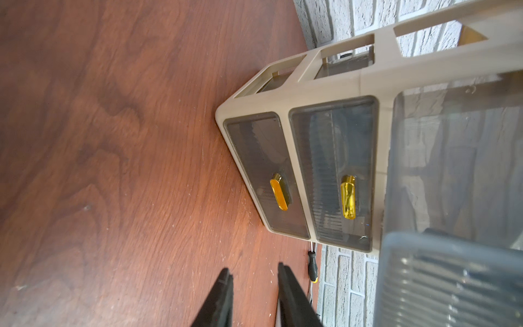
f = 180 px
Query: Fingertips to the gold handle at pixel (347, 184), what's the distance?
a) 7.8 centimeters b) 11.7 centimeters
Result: b) 11.7 centimeters
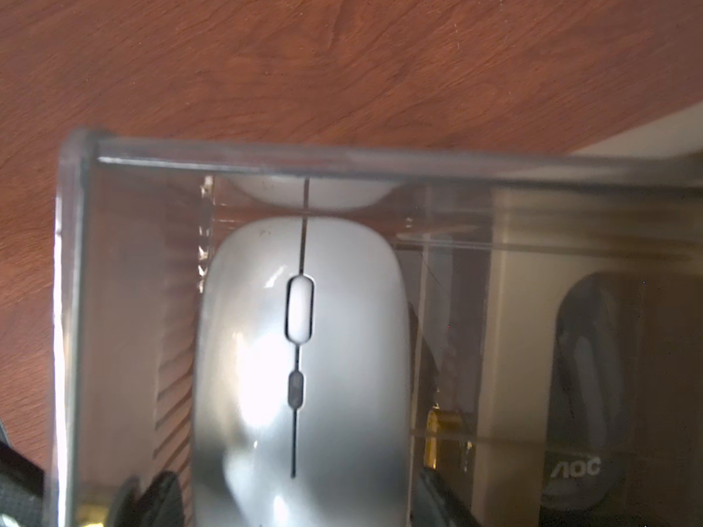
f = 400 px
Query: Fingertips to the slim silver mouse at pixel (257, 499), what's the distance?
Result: 1.1 centimeters
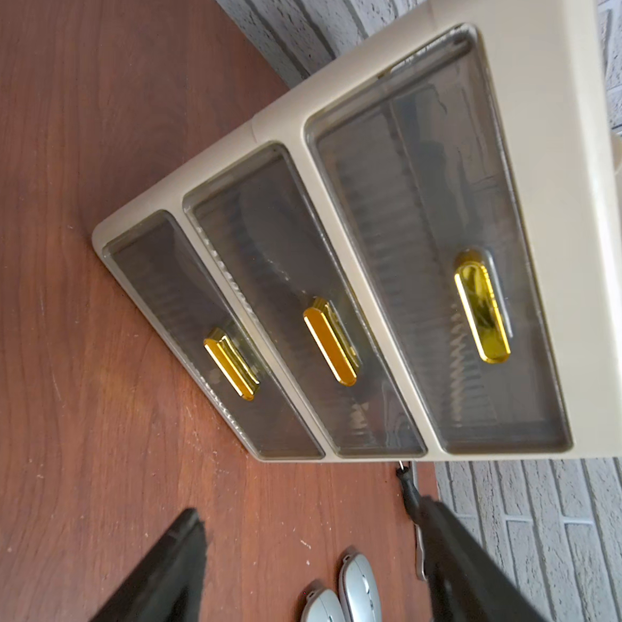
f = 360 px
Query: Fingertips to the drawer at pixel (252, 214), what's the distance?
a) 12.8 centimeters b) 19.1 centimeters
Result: a) 12.8 centimeters
